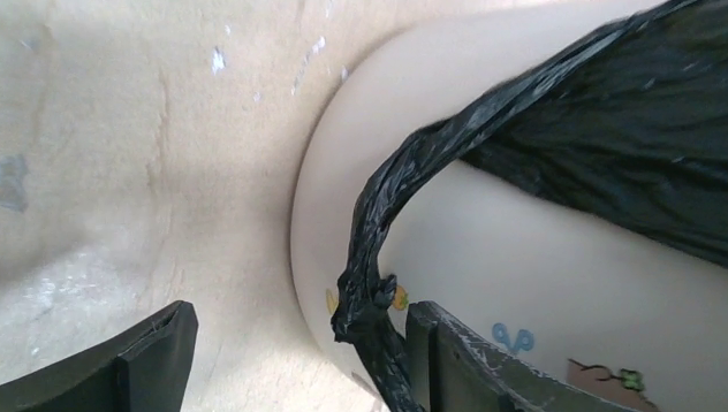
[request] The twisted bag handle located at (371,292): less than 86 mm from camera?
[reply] Nope.
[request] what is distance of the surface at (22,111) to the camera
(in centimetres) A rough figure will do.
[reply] Roughly 14 cm from the viewpoint.
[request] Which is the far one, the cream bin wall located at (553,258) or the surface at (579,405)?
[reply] The cream bin wall located at (553,258) is the farther one.
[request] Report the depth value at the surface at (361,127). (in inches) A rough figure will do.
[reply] 8 in, roughly.
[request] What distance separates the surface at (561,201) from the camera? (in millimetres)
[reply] Depth: 117 mm.
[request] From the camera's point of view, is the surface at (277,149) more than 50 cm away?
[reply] Nope.
